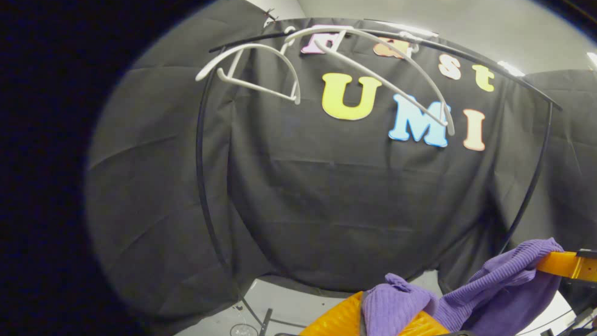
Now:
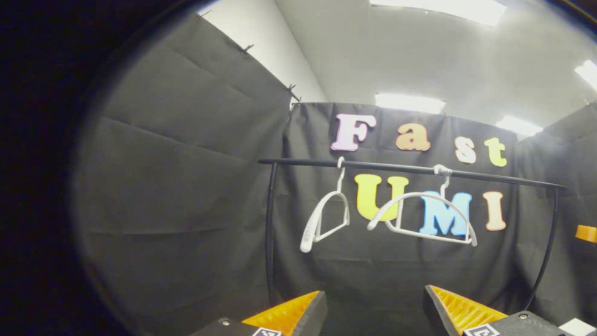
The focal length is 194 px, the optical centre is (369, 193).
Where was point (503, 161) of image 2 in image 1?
[490, 87]
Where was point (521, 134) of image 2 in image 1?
[514, 70]
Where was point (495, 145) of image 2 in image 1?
[483, 71]
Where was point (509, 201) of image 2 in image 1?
[491, 124]
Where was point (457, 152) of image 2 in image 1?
[440, 66]
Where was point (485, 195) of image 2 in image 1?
[466, 112]
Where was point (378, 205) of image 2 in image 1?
[346, 103]
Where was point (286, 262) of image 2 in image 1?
[241, 166]
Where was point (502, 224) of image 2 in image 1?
[481, 146]
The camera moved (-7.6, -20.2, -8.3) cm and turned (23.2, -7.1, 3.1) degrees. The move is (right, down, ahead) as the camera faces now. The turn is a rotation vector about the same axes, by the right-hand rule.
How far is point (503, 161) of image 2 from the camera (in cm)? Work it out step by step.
Same point in image 1: (490, 87)
Lens distortion: too large to triangulate
Depth by eye ≈ 125.4 cm
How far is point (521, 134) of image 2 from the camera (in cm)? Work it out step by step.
Same point in image 1: (514, 70)
Lens distortion: too large to triangulate
Depth by eye ≈ 130.0 cm
